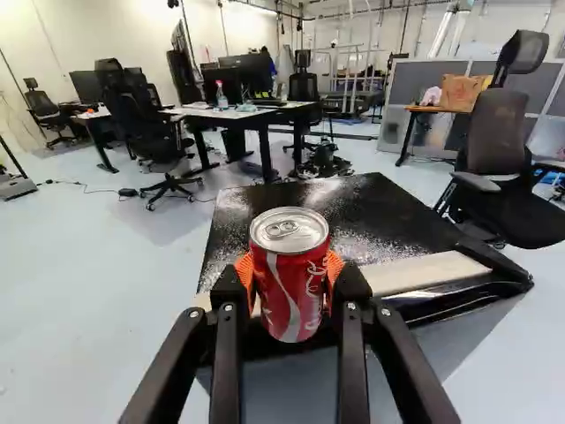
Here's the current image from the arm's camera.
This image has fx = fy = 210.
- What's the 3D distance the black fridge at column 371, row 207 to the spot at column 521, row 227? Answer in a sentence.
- The straight-line distance between the black fridge at column 371, row 207 and the spot at column 521, row 227 is 41.2 in.
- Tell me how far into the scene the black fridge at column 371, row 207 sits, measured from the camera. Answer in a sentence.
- The depth of the black fridge at column 371, row 207 is 18.4 in.
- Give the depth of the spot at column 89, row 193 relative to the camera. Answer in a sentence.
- The picture puts the spot at column 89, row 193 at a depth of 96.4 in.
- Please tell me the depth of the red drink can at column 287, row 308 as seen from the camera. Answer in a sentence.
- In camera coordinates, the red drink can at column 287, row 308 has a depth of 6.2 in.
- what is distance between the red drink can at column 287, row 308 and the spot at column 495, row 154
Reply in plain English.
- Straight-line distance, the red drink can at column 287, row 308 to the spot at column 495, row 154: 61.0 in.
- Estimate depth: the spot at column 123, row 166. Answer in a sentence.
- The depth at the spot at column 123, row 166 is 125.6 in.
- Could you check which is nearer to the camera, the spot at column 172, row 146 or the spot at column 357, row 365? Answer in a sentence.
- Between the spot at column 172, row 146 and the spot at column 357, row 365, the one more in the foreground is the spot at column 357, row 365.
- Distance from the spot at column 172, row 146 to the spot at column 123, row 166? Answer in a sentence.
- The vector from the spot at column 123, row 166 to the spot at column 172, row 146 has a length of 81.6 in.
